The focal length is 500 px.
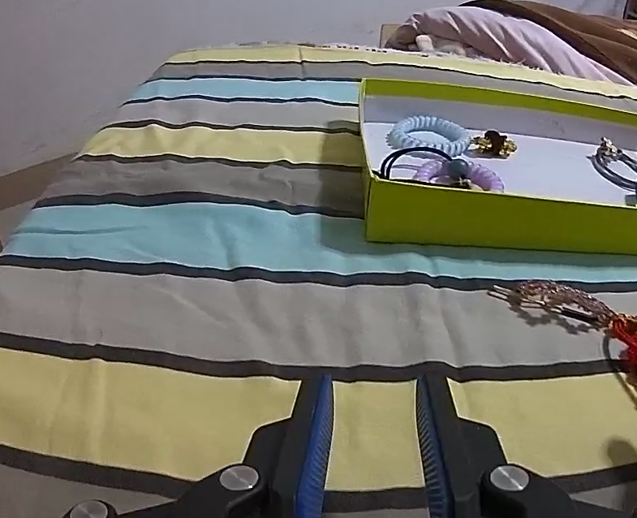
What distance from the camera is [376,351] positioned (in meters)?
0.19

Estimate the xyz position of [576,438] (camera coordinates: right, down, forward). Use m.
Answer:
(0.094, 0.068, 0.158)

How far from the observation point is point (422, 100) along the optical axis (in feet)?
1.14

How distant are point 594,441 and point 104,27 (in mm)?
1301

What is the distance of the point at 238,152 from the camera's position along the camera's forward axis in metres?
0.31

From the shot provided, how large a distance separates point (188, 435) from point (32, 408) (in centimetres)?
6.5

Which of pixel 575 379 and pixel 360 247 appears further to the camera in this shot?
pixel 360 247

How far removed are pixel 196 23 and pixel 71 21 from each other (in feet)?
1.10

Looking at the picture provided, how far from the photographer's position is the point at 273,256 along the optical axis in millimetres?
235

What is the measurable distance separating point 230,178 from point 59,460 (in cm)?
18.6

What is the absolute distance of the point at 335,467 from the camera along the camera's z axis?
0.505ft

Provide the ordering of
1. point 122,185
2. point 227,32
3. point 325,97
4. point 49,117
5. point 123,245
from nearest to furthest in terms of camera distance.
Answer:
point 123,245 → point 122,185 → point 325,97 → point 49,117 → point 227,32

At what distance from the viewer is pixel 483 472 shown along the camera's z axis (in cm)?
7.9

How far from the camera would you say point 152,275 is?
22.2cm

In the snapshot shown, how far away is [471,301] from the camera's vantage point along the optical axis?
0.21 metres

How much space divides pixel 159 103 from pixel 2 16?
96.6 cm

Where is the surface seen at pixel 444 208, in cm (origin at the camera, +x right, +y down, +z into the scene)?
(5.9, -2.4, 22.9)

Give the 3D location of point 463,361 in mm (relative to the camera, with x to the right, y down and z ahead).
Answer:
(57, 41, 189)

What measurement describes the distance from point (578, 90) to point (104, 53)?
111.4cm

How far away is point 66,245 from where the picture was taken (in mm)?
235

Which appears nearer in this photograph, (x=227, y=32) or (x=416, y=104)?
(x=416, y=104)

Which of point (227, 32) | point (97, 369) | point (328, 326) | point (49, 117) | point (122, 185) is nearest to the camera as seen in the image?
point (97, 369)

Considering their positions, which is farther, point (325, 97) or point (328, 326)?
point (325, 97)
